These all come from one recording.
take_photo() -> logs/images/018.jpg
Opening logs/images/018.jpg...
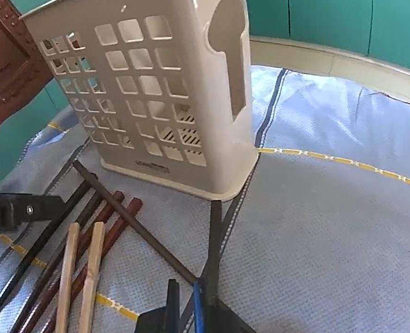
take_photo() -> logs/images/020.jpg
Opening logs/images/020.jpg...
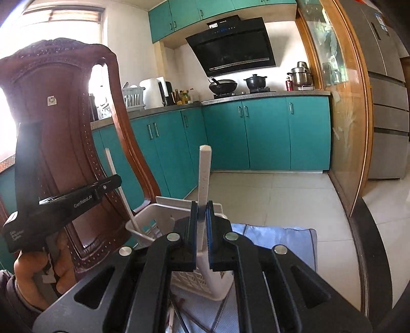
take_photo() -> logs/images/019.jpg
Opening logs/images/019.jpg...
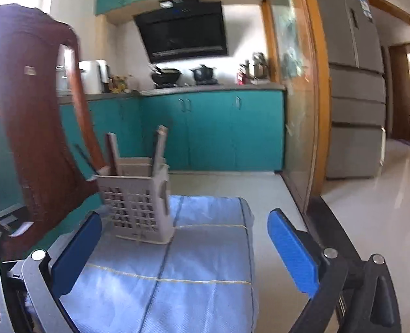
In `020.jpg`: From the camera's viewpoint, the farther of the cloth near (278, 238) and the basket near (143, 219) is the cloth.
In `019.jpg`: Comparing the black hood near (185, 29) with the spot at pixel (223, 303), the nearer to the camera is the spot at pixel (223, 303).
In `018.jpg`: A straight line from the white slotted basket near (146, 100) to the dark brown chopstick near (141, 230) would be 86 mm long.
